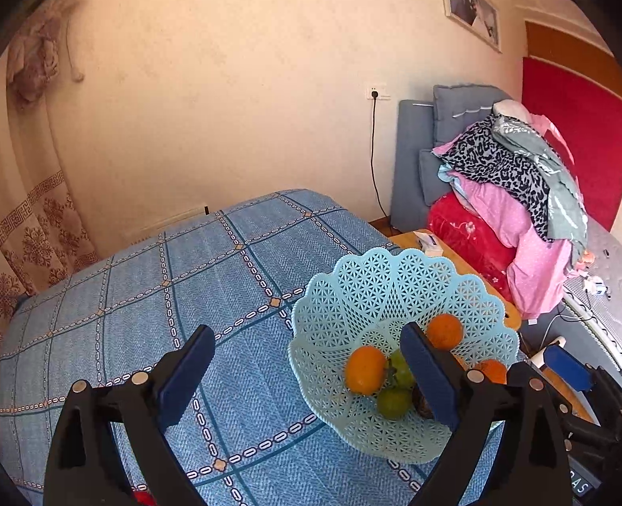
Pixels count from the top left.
Could you check which is nearer to the camera, point x=458, y=133 or point x=239, y=414?
Point x=239, y=414, by the look of it.

Next: point x=499, y=312 or point x=381, y=189, which is closer to the camera?
I'd say point x=499, y=312.

Depth to point x=350, y=244, please.
It's roughly 351 mm from the lens.

Using depth, how far is point x=499, y=312 from point x=381, y=189?
roughly 1392 mm

How far is it from point x=294, y=394 over to point x=239, y=414?
~56 mm

depth check: point x=294, y=394 beyond point x=252, y=218?
no

